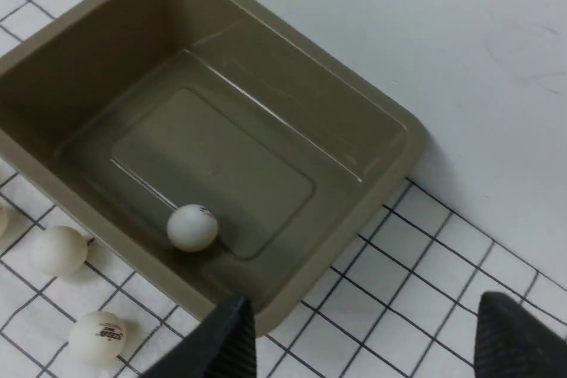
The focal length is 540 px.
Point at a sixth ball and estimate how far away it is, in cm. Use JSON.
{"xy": [191, 227], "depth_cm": 44.2}
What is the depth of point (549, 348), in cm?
9.0
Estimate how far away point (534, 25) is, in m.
0.314
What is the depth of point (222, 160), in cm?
50.5
